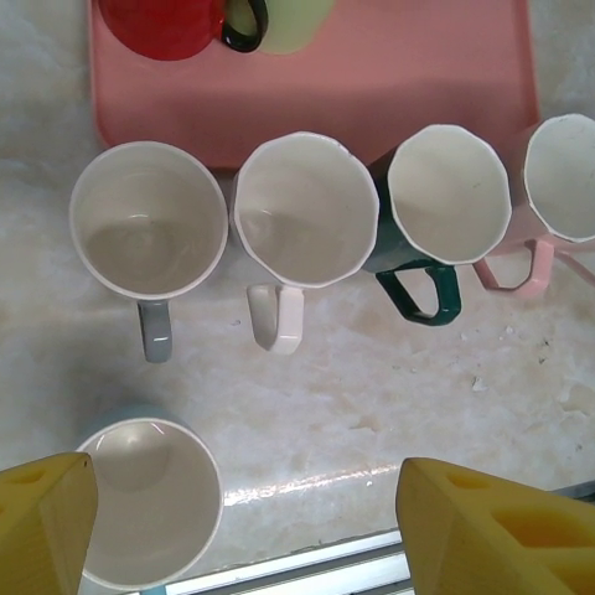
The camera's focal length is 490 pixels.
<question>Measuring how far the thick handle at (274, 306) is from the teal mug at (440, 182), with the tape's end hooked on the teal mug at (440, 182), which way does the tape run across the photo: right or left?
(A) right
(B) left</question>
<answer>B</answer>
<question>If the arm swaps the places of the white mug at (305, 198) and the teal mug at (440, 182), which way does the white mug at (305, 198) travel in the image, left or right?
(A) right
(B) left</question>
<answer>A</answer>
